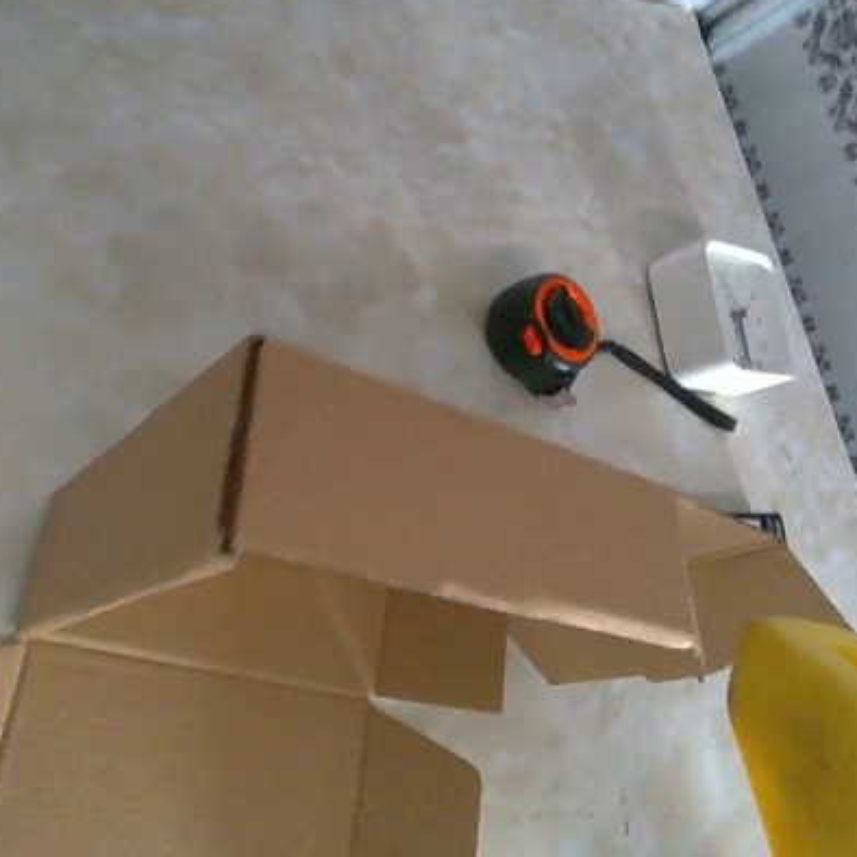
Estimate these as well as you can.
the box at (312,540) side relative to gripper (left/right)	left
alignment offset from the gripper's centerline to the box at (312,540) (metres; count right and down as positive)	(-0.010, 0.046)
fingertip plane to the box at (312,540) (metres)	0.076
